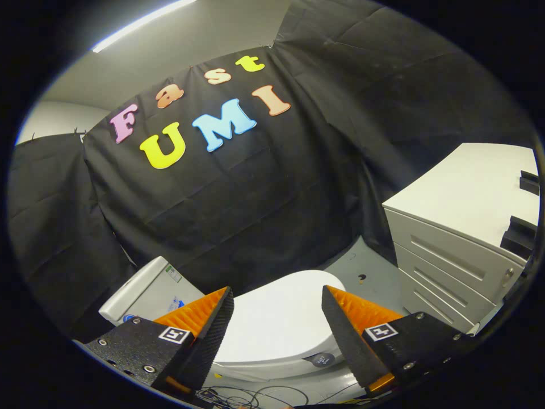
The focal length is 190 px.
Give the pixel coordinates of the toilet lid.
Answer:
[280, 323]

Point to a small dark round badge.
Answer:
(322, 359)

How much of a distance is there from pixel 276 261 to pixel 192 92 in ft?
4.882

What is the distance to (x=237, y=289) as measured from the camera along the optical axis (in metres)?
1.109

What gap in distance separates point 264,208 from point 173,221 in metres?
0.585

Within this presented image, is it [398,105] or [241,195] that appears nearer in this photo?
[398,105]

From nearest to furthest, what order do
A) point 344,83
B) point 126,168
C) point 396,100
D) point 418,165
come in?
point 396,100, point 418,165, point 344,83, point 126,168

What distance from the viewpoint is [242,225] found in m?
1.084

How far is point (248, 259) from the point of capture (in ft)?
3.607

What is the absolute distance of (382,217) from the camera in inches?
38.55

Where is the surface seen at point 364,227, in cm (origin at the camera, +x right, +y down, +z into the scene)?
(61.1, 17.1, 111.9)

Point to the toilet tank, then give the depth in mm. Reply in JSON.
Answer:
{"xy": [147, 296], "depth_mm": 329}

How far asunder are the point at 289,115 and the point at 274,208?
2.267 feet

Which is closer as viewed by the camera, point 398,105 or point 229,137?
point 398,105

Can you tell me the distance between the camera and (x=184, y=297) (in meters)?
0.438

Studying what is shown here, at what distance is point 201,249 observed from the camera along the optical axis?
3.507ft

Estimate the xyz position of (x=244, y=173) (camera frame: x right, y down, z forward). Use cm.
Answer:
(-16.6, -21.0, 107.5)

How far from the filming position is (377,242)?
3.265 ft

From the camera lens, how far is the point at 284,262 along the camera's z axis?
1.123m

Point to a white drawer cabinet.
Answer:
[456,238]

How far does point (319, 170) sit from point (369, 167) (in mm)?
310
